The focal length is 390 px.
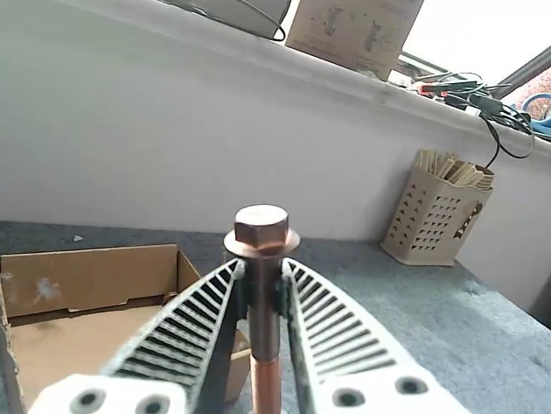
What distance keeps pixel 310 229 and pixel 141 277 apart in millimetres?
325

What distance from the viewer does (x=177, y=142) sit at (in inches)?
19.05

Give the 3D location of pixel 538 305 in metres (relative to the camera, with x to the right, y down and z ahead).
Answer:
(0.739, 0.276, 1.110)

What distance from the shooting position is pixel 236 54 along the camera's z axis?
45.5 cm

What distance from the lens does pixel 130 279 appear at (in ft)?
1.208

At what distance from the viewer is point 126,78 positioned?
429 millimetres

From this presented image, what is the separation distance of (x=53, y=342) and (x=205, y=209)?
0.265 metres

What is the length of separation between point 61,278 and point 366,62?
486 mm

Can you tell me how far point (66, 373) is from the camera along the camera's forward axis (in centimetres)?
29.0

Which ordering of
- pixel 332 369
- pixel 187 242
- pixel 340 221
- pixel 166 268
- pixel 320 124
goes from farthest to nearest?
pixel 340 221 > pixel 320 124 > pixel 187 242 > pixel 166 268 > pixel 332 369

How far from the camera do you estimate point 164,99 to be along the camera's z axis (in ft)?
1.494

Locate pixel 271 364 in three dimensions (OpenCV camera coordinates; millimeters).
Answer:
(-1, 56, 140)

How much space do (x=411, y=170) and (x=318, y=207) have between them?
180 millimetres

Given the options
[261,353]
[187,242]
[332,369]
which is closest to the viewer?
[332,369]

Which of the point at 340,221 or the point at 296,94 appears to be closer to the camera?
the point at 296,94

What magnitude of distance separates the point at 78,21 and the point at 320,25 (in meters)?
0.296

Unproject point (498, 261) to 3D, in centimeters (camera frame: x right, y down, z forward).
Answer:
(51.3, 12.4, 90.9)

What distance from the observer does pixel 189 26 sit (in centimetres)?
41.4

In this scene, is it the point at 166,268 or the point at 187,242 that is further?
the point at 187,242

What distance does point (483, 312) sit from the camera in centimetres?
59.6

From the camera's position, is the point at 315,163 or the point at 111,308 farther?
the point at 315,163

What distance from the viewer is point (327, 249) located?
633 millimetres

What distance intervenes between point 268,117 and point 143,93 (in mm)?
157
